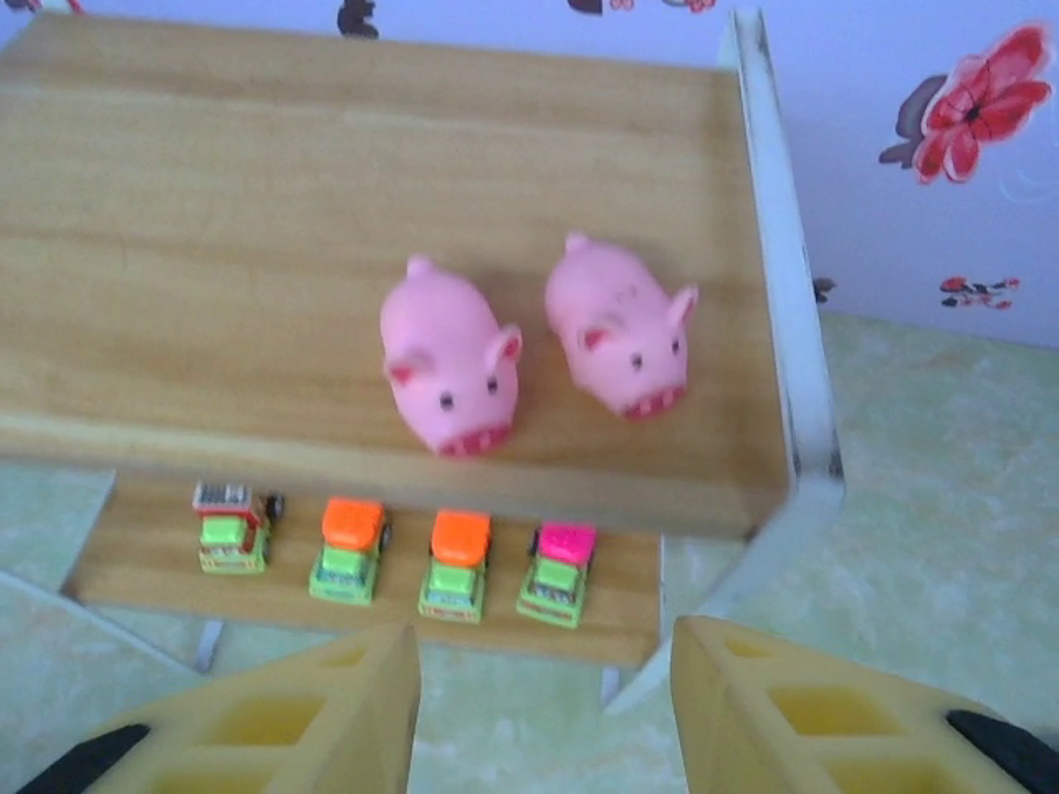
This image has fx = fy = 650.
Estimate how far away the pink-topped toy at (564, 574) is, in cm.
30.2
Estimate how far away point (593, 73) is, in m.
0.256
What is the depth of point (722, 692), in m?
0.070
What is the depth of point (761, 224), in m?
0.179
